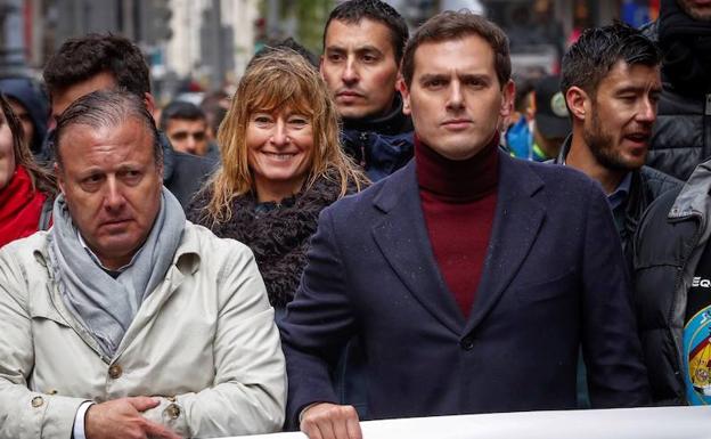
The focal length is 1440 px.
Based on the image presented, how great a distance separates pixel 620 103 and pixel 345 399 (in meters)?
1.67

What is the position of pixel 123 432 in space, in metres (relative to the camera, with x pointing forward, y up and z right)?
(4.09, -0.60, -0.66)

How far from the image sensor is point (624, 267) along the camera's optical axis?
453cm

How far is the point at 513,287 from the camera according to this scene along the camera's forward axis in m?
4.37

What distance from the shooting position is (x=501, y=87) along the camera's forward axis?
15.2 feet

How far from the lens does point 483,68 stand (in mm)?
4531

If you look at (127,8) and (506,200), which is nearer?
(506,200)

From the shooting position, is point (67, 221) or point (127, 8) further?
point (127, 8)

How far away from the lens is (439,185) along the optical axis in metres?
4.51

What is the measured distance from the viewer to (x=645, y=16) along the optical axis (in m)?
27.5

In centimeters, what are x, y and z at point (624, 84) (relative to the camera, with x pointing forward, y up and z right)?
(571, 53, 107)

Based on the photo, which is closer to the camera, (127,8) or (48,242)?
(48,242)

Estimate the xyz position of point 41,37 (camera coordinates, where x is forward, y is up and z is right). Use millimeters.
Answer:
(55938, 7066, -12167)

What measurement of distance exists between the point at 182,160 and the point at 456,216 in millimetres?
1931

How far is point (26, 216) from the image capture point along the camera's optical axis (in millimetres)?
5426

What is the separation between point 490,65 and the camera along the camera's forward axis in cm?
455

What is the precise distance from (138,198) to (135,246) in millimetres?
150

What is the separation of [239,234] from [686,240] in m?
1.56

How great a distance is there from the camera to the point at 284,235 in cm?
510

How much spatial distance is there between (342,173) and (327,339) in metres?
0.86

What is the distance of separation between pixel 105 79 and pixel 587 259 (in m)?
2.59
